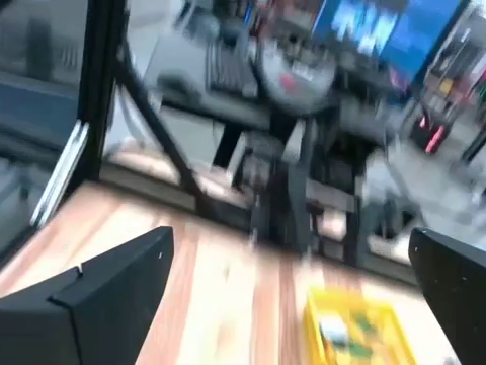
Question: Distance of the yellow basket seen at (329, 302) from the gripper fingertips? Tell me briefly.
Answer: Something like 435 mm.

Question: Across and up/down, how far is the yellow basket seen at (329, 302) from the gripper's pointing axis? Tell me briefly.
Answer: The gripper should go 91 mm right and 290 mm down.

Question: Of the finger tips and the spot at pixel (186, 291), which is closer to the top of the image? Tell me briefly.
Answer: The finger tips are closer to the top edge than the spot at pixel (186, 291).

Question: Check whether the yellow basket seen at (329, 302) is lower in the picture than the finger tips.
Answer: Yes.

